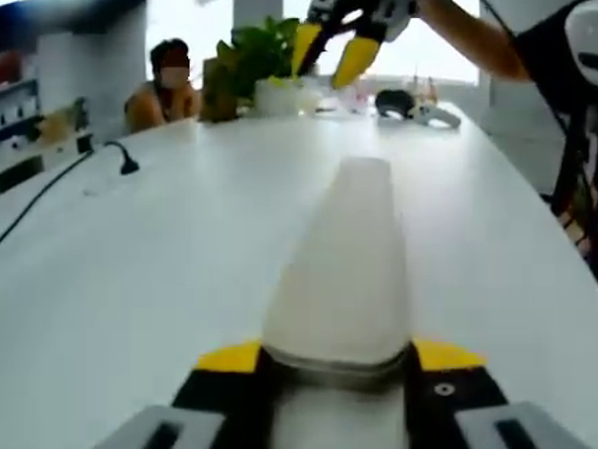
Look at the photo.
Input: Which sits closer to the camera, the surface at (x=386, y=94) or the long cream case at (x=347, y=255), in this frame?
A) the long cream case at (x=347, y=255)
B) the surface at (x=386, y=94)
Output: A) the long cream case at (x=347, y=255)
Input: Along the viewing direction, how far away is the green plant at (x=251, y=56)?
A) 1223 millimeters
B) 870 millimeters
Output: B) 870 millimeters
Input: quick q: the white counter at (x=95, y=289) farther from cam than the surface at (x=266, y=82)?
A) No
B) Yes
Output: A) No
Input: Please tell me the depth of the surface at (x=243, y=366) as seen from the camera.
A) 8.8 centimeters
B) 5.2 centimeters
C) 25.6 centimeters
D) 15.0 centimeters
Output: A) 8.8 centimeters
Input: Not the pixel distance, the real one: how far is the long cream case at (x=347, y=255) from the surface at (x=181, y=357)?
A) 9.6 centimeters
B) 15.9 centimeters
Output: A) 9.6 centimeters
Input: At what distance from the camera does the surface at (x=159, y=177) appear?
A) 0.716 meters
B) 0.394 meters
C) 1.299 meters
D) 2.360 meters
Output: B) 0.394 meters
